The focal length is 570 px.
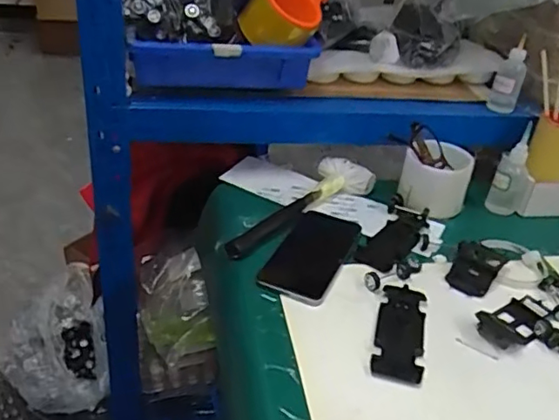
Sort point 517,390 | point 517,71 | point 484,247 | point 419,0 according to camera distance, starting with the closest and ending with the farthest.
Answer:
point 517,390 → point 484,247 → point 517,71 → point 419,0

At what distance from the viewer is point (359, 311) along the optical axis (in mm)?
586

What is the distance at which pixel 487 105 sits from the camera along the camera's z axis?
825 mm

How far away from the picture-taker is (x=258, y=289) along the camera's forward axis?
1.984 feet

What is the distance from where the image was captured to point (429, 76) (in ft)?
2.761

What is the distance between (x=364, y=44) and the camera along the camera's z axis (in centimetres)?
88.3

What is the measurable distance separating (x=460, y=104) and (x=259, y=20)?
326 mm

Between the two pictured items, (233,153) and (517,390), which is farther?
(233,153)

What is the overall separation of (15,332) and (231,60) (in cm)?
79.4

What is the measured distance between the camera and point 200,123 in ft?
2.431

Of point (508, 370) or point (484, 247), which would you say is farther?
point (484, 247)

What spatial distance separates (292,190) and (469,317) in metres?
0.296

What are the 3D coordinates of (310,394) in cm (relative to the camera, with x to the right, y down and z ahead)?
(2.6, 15.8, 49.0)

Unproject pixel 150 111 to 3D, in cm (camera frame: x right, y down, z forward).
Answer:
(-16.1, -12.3, 71.3)

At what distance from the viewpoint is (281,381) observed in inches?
19.65

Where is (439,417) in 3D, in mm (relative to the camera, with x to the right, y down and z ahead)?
(134, 174, 480)

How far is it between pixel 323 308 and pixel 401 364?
0.099m

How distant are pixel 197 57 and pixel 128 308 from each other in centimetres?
42.5

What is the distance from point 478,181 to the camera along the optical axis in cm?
83.3

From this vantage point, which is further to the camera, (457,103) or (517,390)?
(457,103)

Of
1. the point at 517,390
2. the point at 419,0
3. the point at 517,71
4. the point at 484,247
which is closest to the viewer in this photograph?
the point at 517,390

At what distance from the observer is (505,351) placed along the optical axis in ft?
1.838

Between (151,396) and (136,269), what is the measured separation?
28.6 cm
